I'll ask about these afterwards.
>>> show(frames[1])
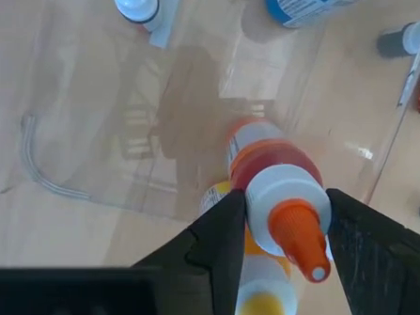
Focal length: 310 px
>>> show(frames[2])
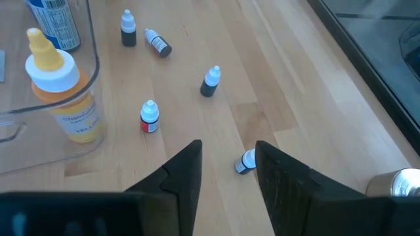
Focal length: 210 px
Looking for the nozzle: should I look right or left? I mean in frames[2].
Left.
